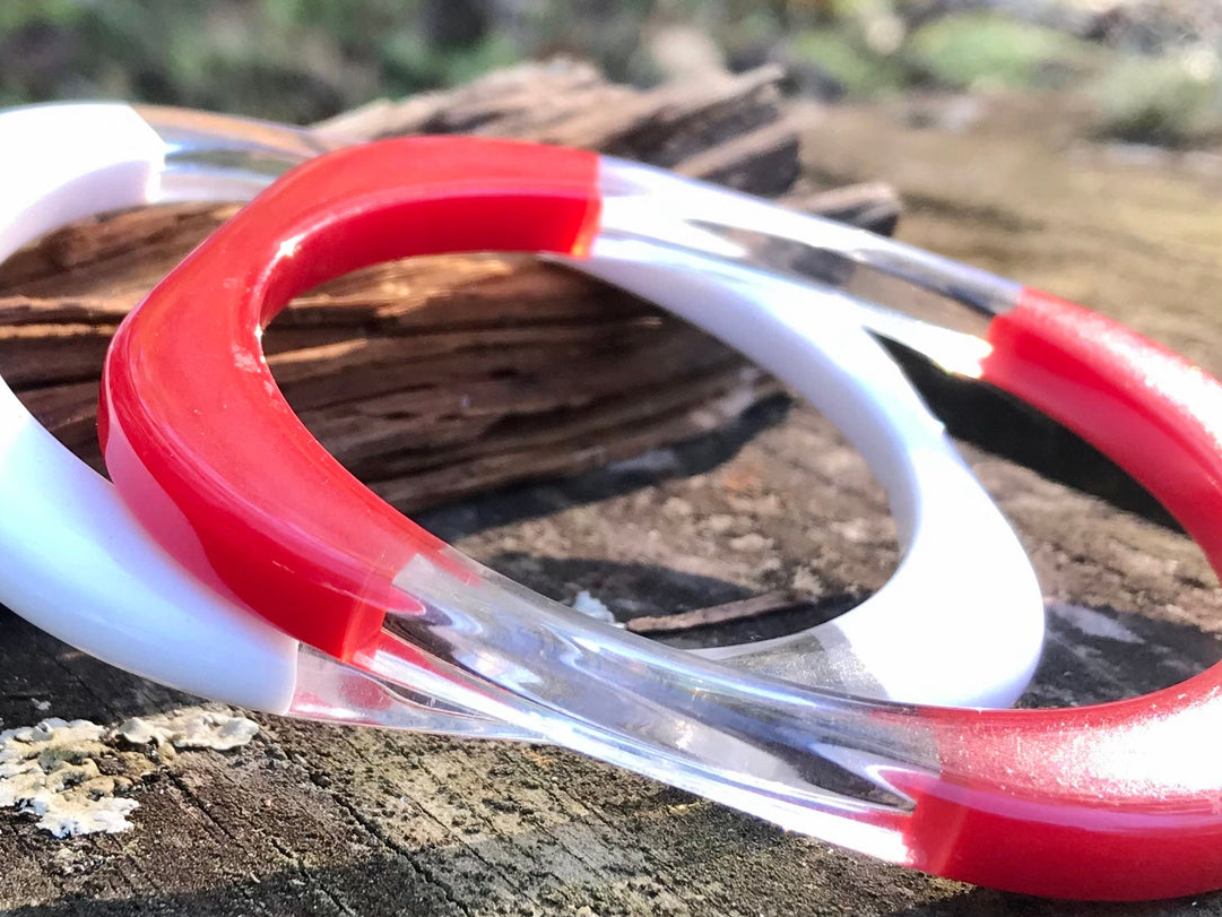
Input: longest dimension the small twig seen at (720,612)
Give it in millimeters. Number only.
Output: 14
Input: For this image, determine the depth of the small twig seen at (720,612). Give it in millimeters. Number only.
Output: 162
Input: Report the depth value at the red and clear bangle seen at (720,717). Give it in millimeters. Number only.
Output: 127
